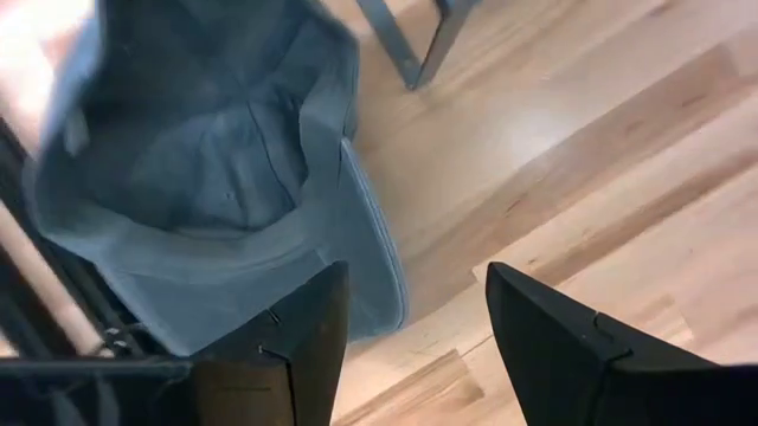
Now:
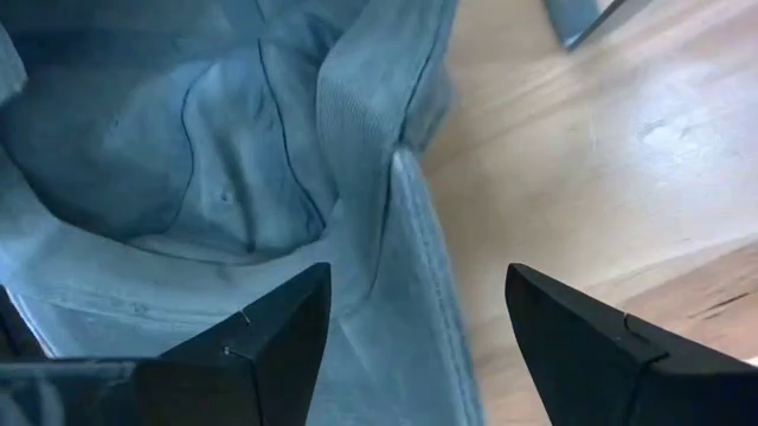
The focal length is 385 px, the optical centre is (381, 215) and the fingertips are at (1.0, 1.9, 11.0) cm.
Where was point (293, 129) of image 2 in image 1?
[271, 148]
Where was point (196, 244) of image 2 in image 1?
[210, 228]
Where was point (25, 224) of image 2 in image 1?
[104, 225]
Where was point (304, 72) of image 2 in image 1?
[275, 115]
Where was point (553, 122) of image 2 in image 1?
[413, 128]
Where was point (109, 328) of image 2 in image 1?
[165, 285]
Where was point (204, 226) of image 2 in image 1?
[210, 219]
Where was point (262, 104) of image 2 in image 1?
[251, 135]
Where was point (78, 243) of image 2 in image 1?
[142, 234]
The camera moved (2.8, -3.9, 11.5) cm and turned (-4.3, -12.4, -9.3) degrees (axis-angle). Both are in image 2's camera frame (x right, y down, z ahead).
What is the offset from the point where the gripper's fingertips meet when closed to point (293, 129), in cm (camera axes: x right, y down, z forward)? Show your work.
Same point in image 1: (271, 148)
Lens distortion: small
Without the rotation = (271, 148) rotated by (4.3, 12.4, 9.3) degrees = (370, 111)
Shift in x = 370 - 293 = 77 px
Pixels from centre = 370 - 381 = -11 px
Depth = (focal length * move right - pixels from centre * move ahead) / shift = (385 * 2.8 - (-11) * 11.5) / 77 = (1078 - (-126.5)) / 77 = 1204.5 / 77 = 15.6 cm
Right of the camera = (x - centre x) * depth / focal length = (293 - 381) * 15.6 / 385 = -3.6 cm
Down from the camera = (y - centre y) * depth / focal length = (129 - 215) * 15.6 / 385 = -3.5 cm
From the fingertips = (right, down, depth) - fingertips = (-3.6, -3.5, 15.6) - (1.0, 1.9, 11.0) = (-4.6, -5.4, 4.6) cm
If I closed now, would that point be between the fingertips? no
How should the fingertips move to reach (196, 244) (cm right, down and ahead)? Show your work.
Same point in image 1: (210, 228)
Lens distortion: small
Without the rotation = (210, 228) rotated by (4.3, 12.4, 9.3) degrees = (304, 180)
Shift in x = 304 - 196 = 108 px
Pixels from centre = 304 - 381 = -77 px
Depth = (focal length * move right - pixels from centre * move ahead) / shift = (385 * 2.8 - (-77) * 11.5) / 108 = (1078 - (-885.5)) / 108 = 1963.5 / 108 = 18.2 cm
Right of the camera = (x - centre x) * depth / focal length = (196 - 381) * 18.2 / 385 = -8.7 cm
Down from the camera = (y - centre y) * depth / focal length = (244 - 215) * 18.2 / 385 = 1.4 cm
From the fingertips = (right, down, depth) - fingertips = (-8.7, 1.4, 18.2) - (1.0, 1.9, 11.0) = (-9.7, -0.5, 7.2) cm
If I closed now, would that point be between the fingertips? no
